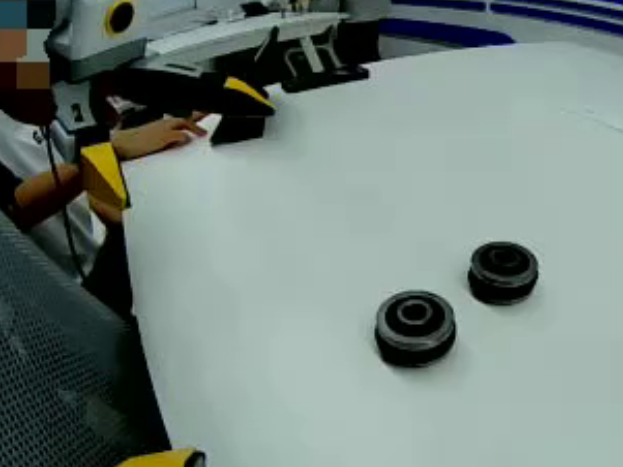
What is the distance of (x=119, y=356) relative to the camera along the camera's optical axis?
26.5 centimetres

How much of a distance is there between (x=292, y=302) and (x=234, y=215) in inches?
5.38

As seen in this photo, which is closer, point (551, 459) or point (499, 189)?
point (551, 459)

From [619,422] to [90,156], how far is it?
32.7 centimetres

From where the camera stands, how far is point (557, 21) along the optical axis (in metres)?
2.072

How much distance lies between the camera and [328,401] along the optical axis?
0.681 feet

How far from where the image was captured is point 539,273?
25.5 centimetres

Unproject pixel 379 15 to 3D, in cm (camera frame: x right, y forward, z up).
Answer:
(32.3, 235.1, 128.8)

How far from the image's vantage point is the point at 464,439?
0.173 meters

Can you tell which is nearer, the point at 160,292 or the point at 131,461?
the point at 131,461

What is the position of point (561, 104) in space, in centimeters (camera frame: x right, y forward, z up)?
(35.2, 54.3, 19.7)

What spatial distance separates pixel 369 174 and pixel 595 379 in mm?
282

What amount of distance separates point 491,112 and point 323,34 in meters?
1.893

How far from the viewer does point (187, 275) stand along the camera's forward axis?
32.2 cm

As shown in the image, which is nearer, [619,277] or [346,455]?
[346,455]

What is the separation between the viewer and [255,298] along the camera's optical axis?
11.23 inches

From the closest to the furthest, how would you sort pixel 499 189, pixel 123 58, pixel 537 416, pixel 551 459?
1. pixel 551 459
2. pixel 537 416
3. pixel 123 58
4. pixel 499 189

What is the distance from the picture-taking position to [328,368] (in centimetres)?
22.6

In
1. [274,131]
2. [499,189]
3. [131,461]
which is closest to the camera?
[131,461]

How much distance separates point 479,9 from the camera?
2604 millimetres

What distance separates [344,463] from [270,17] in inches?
108.70

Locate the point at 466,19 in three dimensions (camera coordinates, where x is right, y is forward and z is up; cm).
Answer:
(101.2, 275.5, 156.9)

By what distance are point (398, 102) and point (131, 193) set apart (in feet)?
1.255
